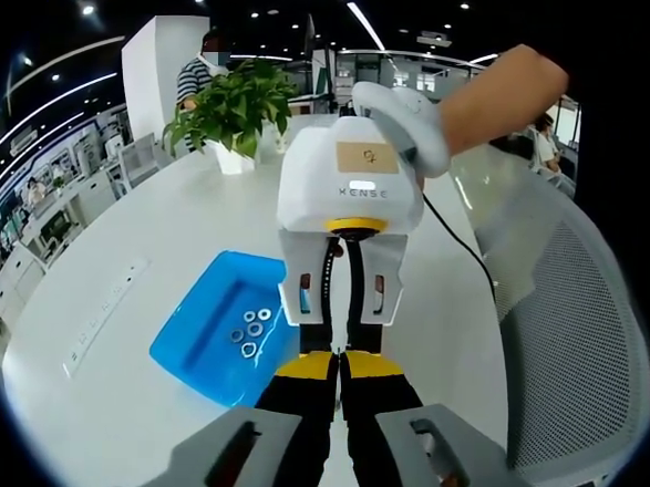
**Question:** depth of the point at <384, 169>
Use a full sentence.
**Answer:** From the lens, the point at <384, 169> is about 88 millimetres away.

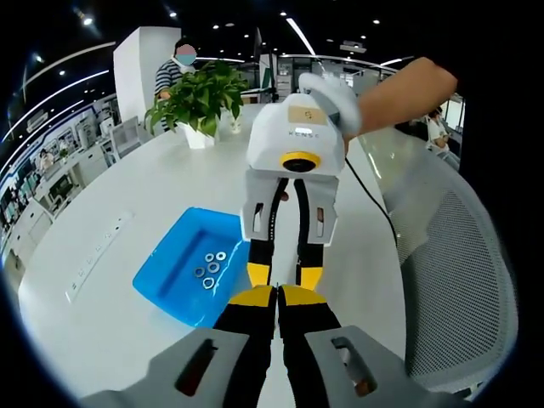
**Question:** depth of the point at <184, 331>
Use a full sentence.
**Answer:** From the lens, the point at <184, 331> is about 167 millimetres away.

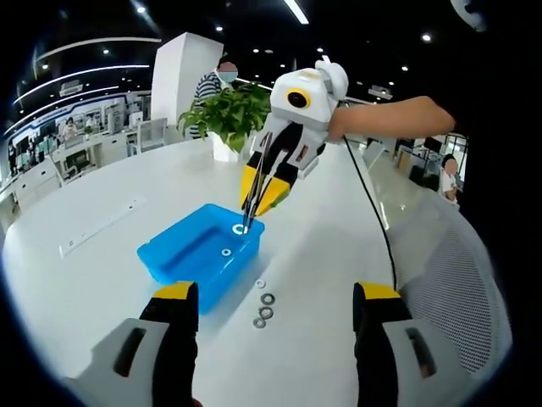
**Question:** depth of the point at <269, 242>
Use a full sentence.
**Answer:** From the lens, the point at <269, 242> is about 323 millimetres away.

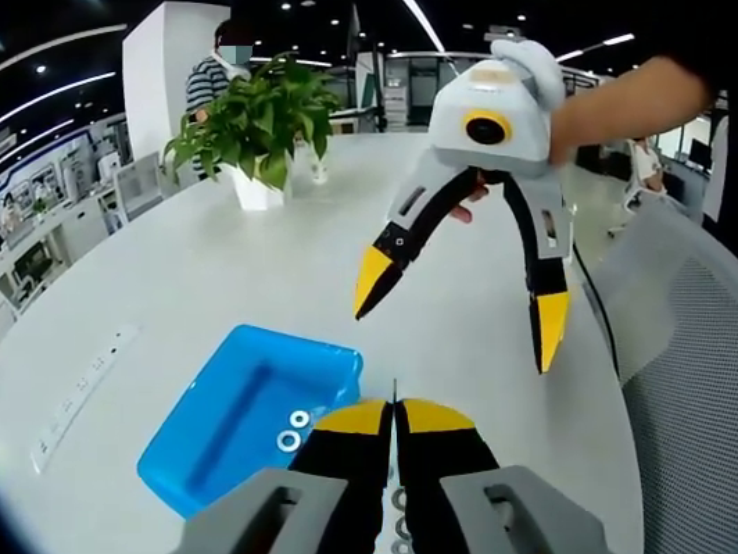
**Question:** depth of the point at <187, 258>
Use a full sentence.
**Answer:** From the lens, the point at <187, 258> is about 473 millimetres away.

